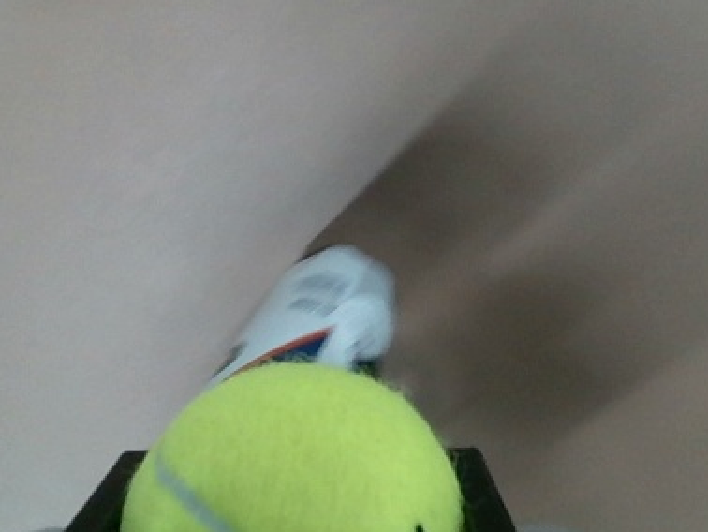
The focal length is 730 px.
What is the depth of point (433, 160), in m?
0.410
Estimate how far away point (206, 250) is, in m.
0.472
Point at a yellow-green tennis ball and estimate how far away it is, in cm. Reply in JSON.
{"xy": [293, 523], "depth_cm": 11.4}
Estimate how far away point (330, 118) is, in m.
0.412
